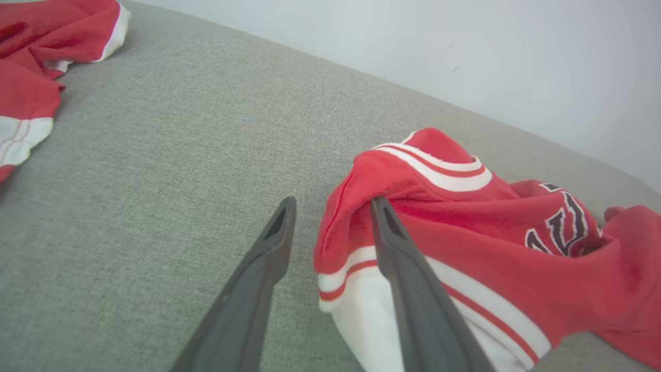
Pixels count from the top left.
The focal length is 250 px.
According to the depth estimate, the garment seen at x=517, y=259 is 12.5 centimetres from the camera.
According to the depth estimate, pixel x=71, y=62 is 19.6 centimetres from the camera.
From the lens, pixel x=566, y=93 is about 49.7 centimetres away.
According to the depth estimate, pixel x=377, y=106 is 28.2 centimetres from the camera.
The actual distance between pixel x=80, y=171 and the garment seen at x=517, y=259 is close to 25.6 centimetres.
